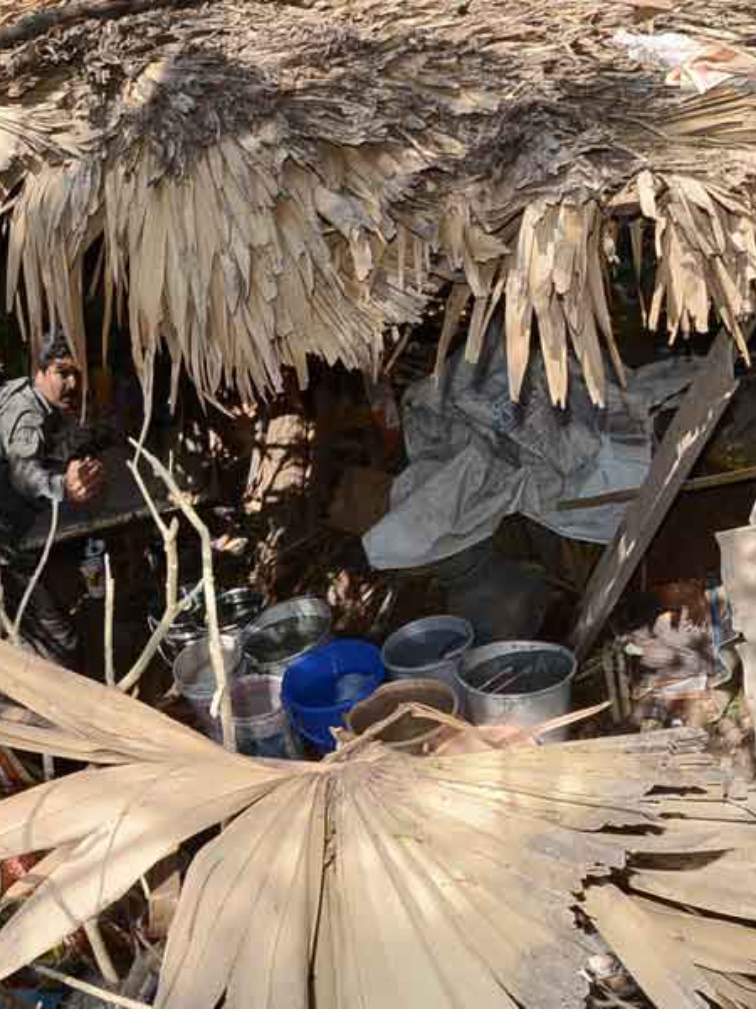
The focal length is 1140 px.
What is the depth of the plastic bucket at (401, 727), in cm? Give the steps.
Edges: (345, 716), (456, 715)
Physical size ≈ 37.6 cm
Apparent size = √((456 − 345)² + (716 − 715)²) = 111 px
Depth = focal length × physical size / apparent size = 1140 × 37.6 / 111 = 386.2 cm
